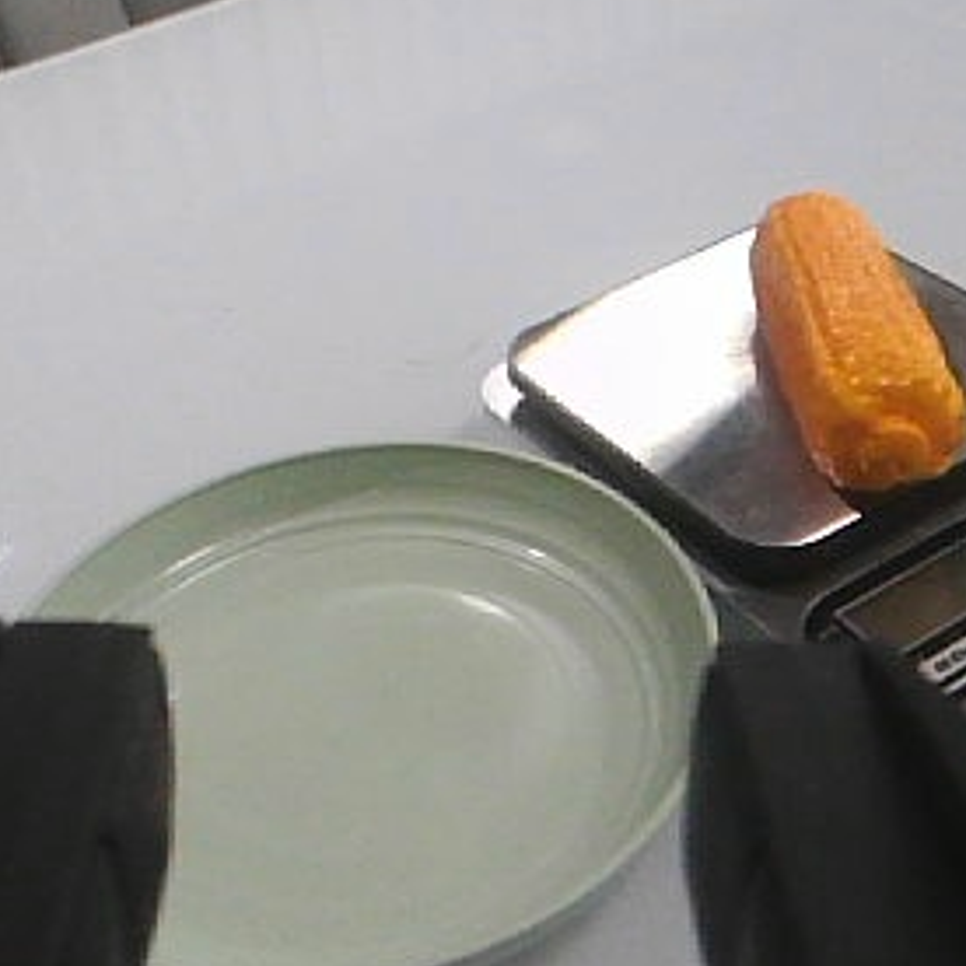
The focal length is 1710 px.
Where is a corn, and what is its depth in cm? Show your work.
Location: (873, 393)
Edges: (777, 374), (923, 308)
Size in the image = sqrt((923 - 777)**2 + (374 - 308)**2) = 160 px
Physical size ~ 4.5 cm
Depth = focal length * physical size / size in the image = 1710 * 4.5 / 160 = 48.1 cm
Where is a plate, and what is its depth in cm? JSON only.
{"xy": [439, 649], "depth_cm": 48.7}
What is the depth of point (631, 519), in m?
0.488
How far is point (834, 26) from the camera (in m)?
0.826
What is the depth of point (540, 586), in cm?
50.0
